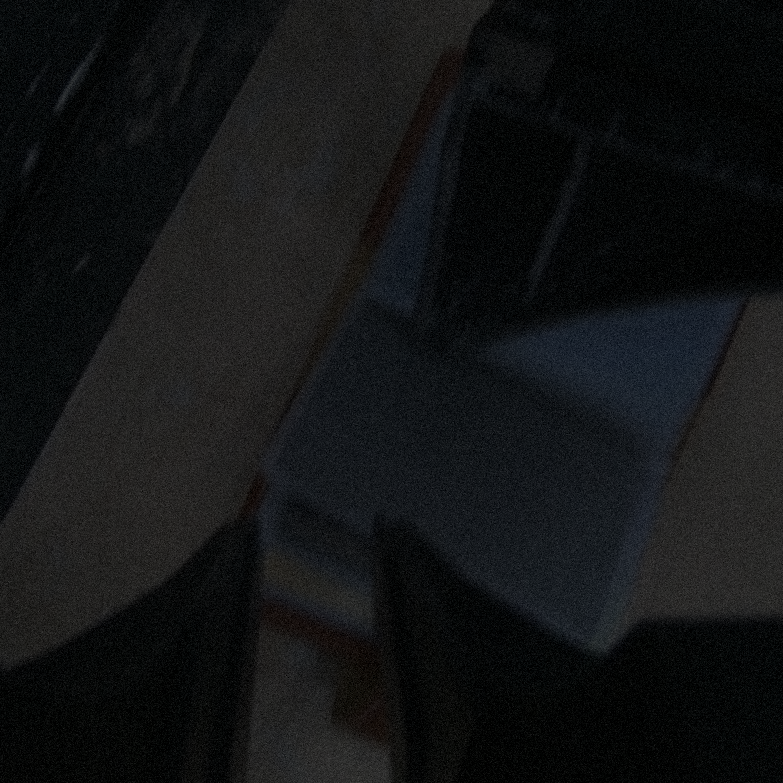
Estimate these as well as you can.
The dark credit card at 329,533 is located 5 cm from the end effector's fingertips.
